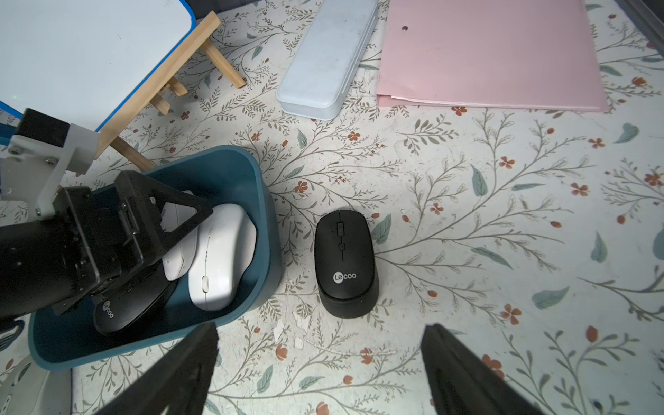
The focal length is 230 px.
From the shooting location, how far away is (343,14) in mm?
347

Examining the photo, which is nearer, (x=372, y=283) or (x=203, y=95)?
(x=372, y=283)

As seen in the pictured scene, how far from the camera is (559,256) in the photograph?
208mm

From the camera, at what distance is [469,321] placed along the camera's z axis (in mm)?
205

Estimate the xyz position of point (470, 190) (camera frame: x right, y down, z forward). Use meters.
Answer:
(0.158, -0.013, 0.245)

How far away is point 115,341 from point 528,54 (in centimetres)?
55.6

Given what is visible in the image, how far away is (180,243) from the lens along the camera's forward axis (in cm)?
23.4

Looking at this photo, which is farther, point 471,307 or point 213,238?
point 213,238

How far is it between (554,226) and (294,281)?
25.6 centimetres

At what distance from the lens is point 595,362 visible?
0.179 m

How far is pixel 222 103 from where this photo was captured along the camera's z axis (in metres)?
0.376

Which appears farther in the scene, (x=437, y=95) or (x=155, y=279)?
(x=437, y=95)

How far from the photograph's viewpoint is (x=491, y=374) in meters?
0.066

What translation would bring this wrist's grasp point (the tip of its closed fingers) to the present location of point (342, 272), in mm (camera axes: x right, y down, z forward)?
(18, 8, 118)

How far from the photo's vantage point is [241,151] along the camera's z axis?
0.239m

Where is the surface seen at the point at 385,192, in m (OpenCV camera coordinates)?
(0.073, -0.012, 0.265)

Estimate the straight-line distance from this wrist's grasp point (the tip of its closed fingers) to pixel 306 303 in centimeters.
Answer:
15.3

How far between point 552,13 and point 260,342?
0.507m

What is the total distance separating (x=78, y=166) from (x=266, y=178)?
0.171 m

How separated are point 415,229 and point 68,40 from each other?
393 mm

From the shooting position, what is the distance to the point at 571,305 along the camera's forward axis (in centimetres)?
19.4

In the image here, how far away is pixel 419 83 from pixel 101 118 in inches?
14.77

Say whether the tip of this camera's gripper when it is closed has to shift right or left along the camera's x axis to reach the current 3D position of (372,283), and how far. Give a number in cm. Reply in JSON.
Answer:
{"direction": "right", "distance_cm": 4.5}

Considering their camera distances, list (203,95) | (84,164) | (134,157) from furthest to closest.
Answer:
(203,95) > (134,157) > (84,164)

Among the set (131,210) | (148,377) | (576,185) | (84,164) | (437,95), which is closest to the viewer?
(148,377)

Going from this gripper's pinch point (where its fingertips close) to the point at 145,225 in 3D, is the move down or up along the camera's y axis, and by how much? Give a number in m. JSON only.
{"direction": "up", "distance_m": 0.035}

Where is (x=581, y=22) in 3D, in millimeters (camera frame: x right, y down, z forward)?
(317, -205, 284)
